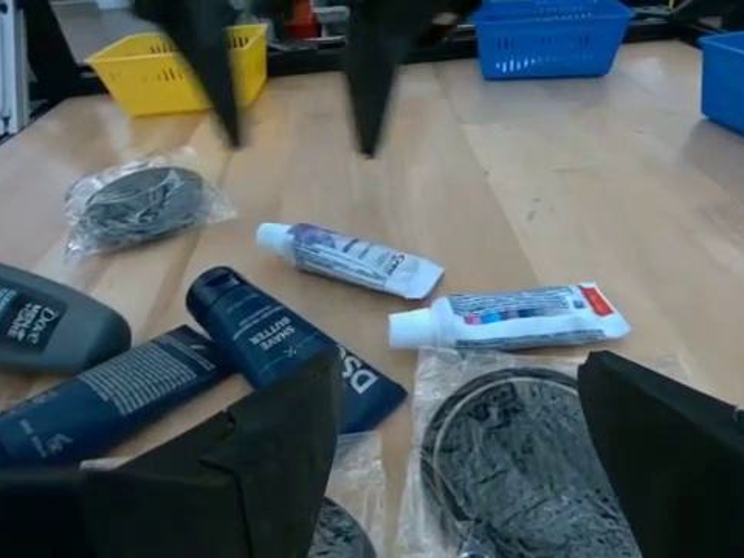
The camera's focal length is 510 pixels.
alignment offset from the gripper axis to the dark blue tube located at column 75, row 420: 13.1 cm to the left and 5.4 cm down
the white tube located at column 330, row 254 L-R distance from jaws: 5.1 cm to the left
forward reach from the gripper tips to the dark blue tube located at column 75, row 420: 5.6 cm
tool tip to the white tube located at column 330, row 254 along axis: 15.1 cm
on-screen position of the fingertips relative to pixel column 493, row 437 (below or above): above
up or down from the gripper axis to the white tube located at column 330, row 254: down
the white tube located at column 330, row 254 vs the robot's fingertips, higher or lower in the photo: higher
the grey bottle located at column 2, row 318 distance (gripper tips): 21.1 cm
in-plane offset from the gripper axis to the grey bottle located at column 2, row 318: 18.4 cm to the left and 3.2 cm down
